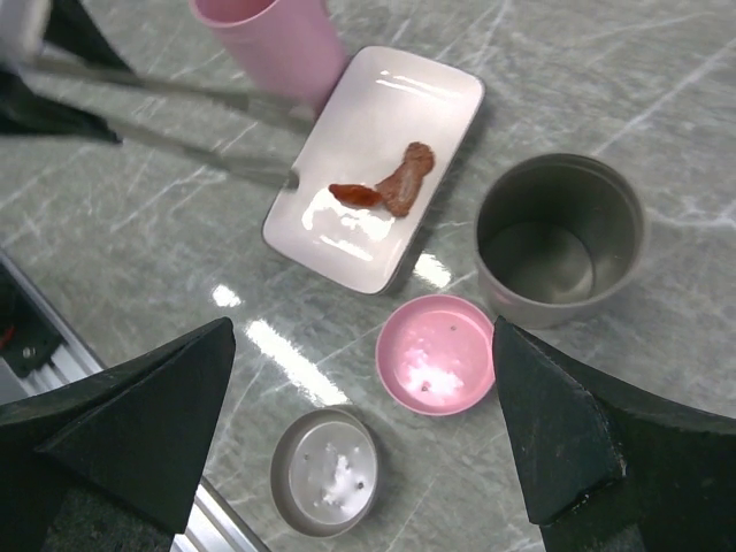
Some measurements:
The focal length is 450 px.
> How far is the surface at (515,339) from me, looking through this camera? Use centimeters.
Its depth is about 12.4 cm.
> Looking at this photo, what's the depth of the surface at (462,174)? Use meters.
Close to 0.468 m.
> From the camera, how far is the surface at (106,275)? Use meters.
I'd say 0.553 m.
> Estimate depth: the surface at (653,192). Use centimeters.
42.0 cm.
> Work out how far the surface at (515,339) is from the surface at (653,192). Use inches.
Roughly 15.0 in in a straight line.
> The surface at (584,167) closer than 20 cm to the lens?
No
